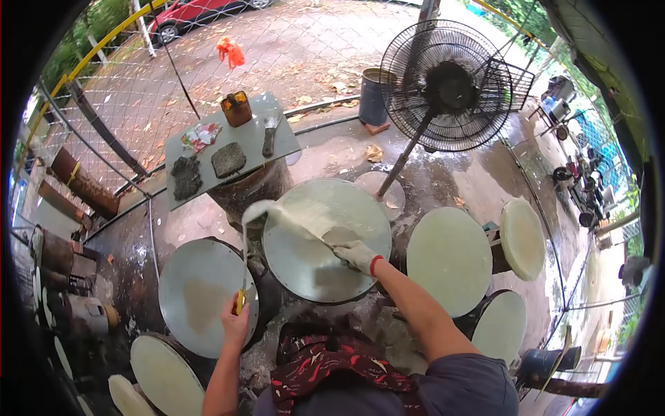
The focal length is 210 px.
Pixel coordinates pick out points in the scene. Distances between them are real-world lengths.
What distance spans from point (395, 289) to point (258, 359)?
127.2cm

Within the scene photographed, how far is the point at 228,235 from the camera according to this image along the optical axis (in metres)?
1.419

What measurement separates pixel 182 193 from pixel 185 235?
1.145 metres

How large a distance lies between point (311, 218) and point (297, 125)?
144.2cm

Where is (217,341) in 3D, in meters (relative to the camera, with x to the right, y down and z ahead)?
(-0.345, 0.384, 0.470)

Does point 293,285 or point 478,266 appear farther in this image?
point 478,266

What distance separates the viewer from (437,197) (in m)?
1.709

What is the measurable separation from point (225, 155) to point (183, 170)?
15.7 cm

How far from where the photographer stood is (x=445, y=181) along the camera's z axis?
70.46 inches

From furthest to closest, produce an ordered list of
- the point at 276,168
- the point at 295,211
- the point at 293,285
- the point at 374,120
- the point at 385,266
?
the point at 374,120
the point at 276,168
the point at 295,211
the point at 293,285
the point at 385,266

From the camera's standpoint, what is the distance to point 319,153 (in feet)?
5.638

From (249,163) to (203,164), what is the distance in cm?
16.7

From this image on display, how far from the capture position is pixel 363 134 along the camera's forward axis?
185.4cm

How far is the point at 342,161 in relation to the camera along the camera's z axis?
1.714 m

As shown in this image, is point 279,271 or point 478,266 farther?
point 478,266

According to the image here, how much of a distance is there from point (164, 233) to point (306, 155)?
4.524ft

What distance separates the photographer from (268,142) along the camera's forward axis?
2.027ft

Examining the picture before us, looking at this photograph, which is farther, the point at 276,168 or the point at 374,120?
the point at 374,120

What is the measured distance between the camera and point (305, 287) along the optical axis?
578 mm

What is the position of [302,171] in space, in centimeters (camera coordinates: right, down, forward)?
(-25.0, -30.7, 162.2)

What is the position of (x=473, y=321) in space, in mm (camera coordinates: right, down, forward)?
(533, 422, 601)

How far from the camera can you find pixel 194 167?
22.07 inches

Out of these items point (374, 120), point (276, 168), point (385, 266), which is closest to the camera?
point (385, 266)
